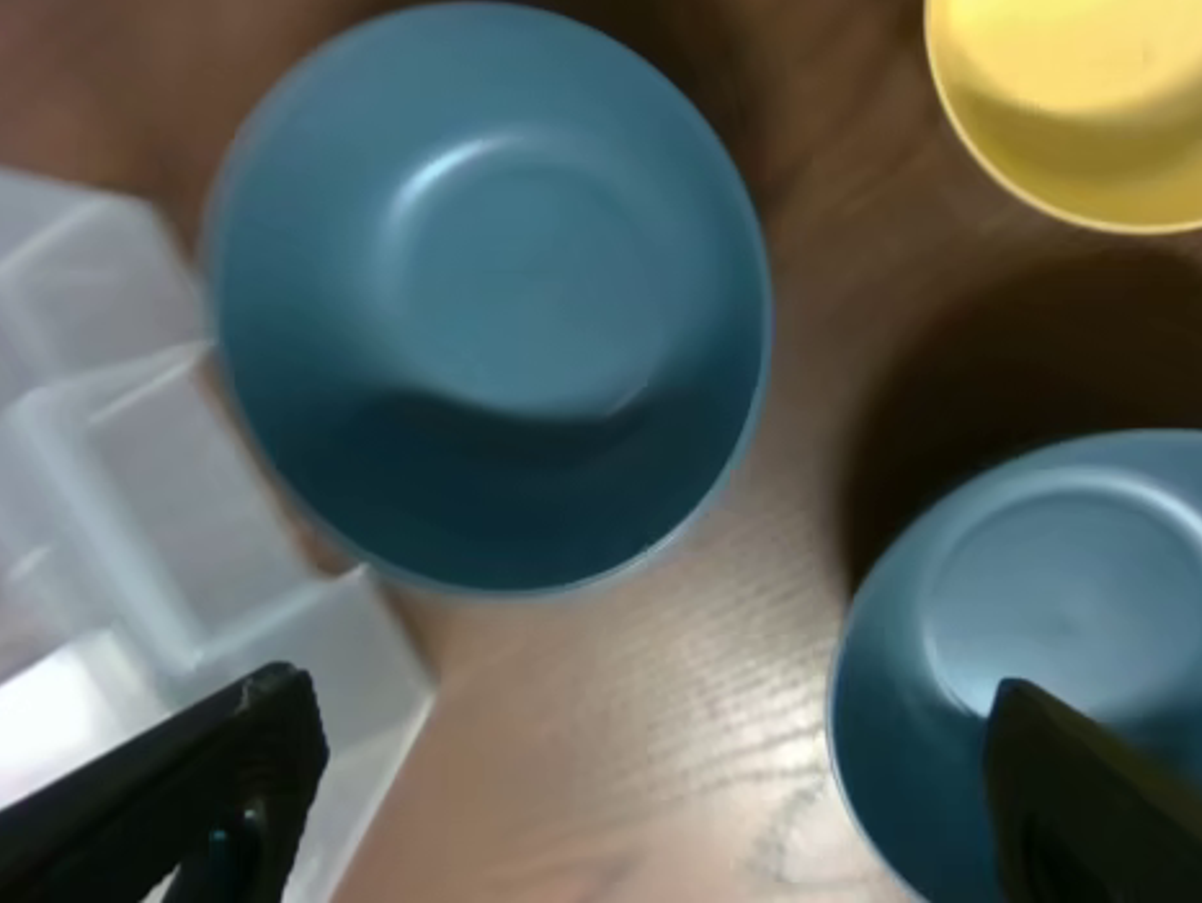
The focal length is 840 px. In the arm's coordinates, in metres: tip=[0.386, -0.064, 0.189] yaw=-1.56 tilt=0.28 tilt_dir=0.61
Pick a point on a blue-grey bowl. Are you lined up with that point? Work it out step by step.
Blue-grey bowl: at (1177, 571)
Going straight down, the gripper lands at: (723, 459)
Offset right in the picture ≈ 0.148 m
Offset up in the picture ≈ -0.046 m
Picture right, in the arm's axes = (cos(yaw), sin(yaw)) = (cos(-1.56), sin(-1.56)) = (0.011, -1.000)
Picture up, in the arm's axes = (-sin(yaw), cos(yaw)) = (1.000, 0.011)
Move = offset right × picture right + offset up × picture up = 0.148 × (0.011, -1.000) + (-0.046) × (1.000, 0.011) = (-0.044, -0.149) m
Target = tip + move = (0.386, -0.064) + (-0.044, -0.149) = (0.342, -0.213) m
Length of the move = √((-0.044)² + (-0.149)²) = 0.155 m
Lined up (within 0.02 m)? 0.155 ≥ 0.02, so no
